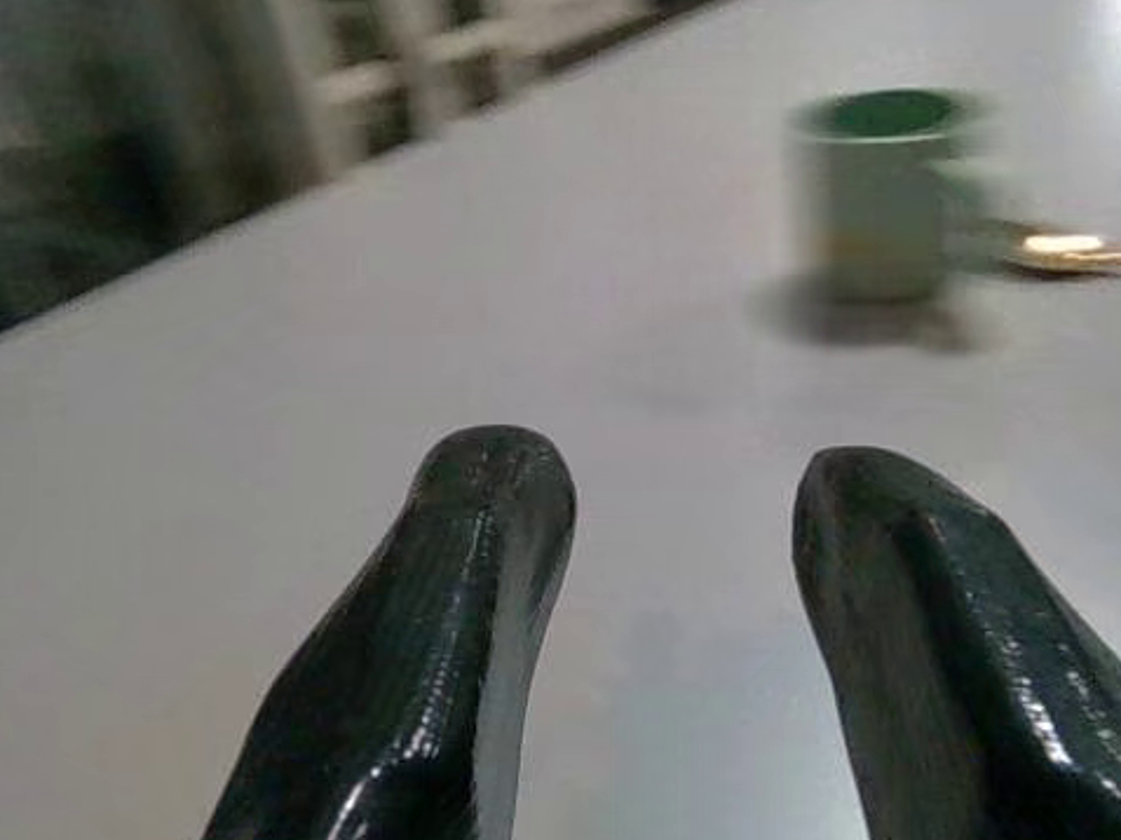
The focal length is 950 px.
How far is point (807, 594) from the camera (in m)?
0.108
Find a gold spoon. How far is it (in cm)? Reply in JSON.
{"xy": [1030, 247], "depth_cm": 43.6}
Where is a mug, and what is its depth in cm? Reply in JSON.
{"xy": [854, 158], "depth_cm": 42.6}
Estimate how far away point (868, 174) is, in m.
0.426
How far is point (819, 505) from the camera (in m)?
0.102
